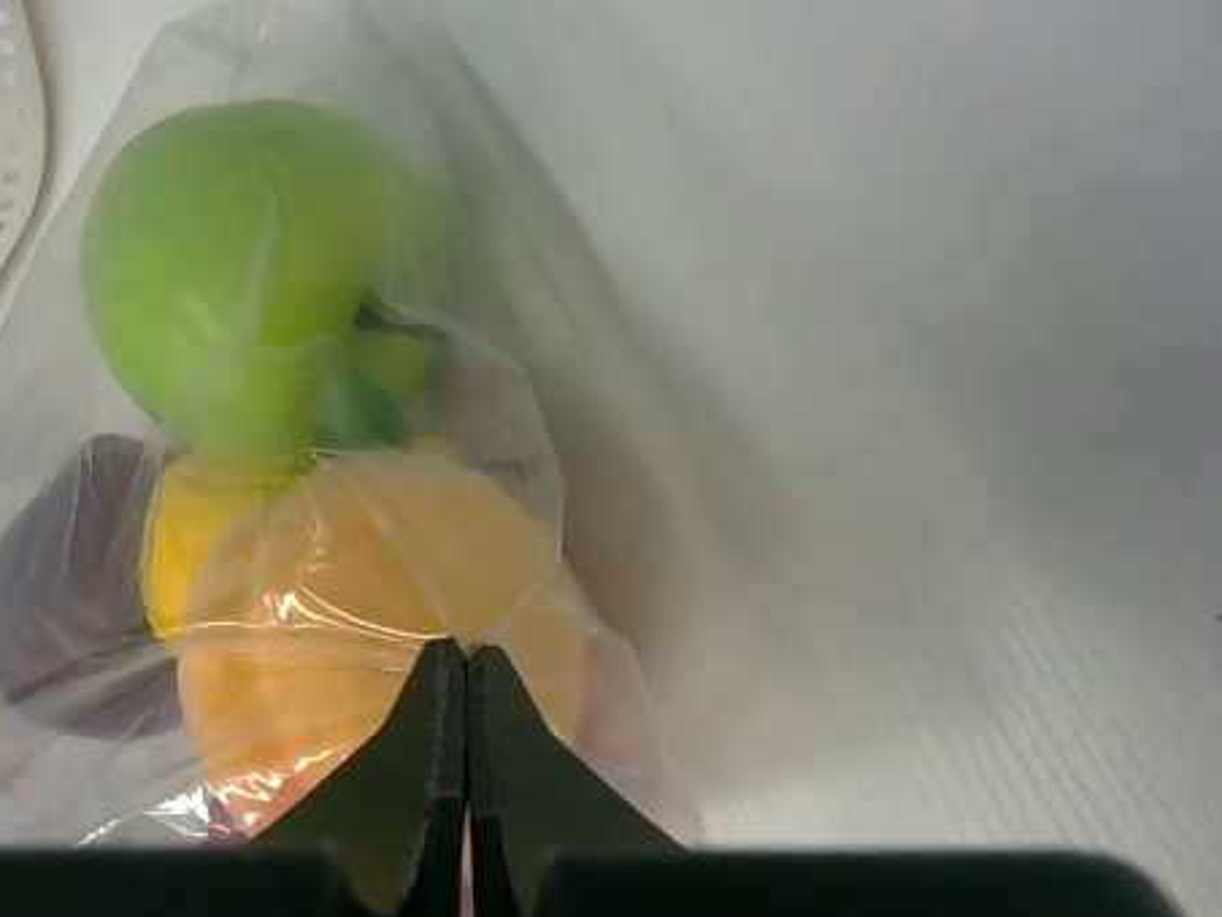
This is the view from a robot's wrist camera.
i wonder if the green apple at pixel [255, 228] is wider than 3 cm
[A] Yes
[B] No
[A]
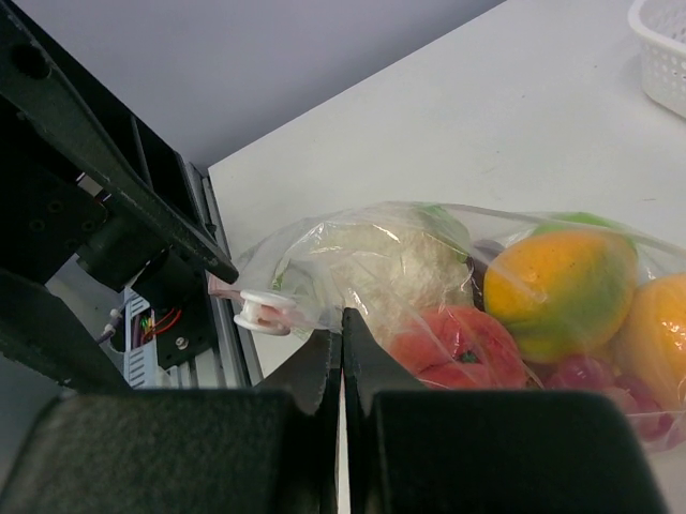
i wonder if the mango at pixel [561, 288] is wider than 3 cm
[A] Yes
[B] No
[A]
